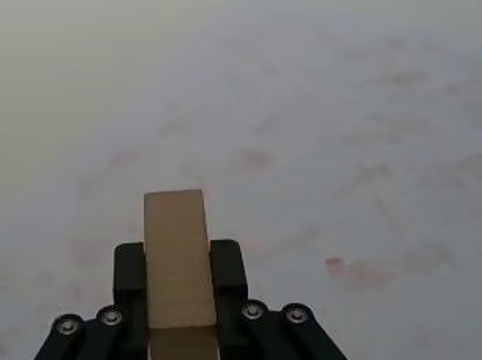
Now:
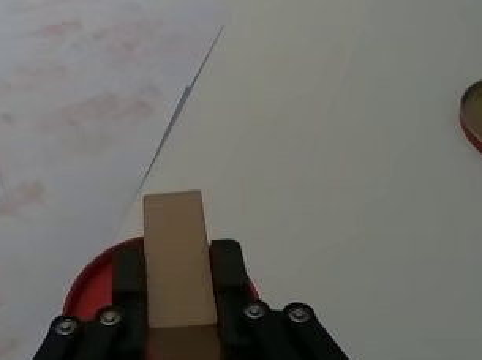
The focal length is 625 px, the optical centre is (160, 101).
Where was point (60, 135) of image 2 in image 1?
[447, 193]
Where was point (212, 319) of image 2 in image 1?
on the gripper
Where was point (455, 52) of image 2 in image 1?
out of view
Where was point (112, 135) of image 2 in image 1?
out of view
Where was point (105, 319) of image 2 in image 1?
on the gripper
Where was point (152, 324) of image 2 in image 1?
on the gripper
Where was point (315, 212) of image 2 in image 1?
out of view
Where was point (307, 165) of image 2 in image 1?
out of view
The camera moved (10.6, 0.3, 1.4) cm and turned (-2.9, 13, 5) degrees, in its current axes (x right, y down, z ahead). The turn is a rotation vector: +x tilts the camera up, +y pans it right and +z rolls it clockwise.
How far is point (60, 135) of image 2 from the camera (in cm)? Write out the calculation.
Same point in image 1: (447, 193)
Lens distortion: small
Without the rotation = (447, 193) rotated by (2.9, -13, -5) degrees = (293, 138)
Disparity in x = 293 - 60 = 233 px
Pixels from centre = 293 - 160 = 133 px
Depth = (focal length × move right - pixels from centre × move ahead) / disparity = (625 × 10.6 - 133 × 1.4) / 233 = (6625 - 186.2) / 233 = 6438.8 / 233 = 27.6 cm
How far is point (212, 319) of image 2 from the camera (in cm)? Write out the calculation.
Same point in image 1: it moves with the camera, so can't triangulate
Depth ≈ 15.5 cm
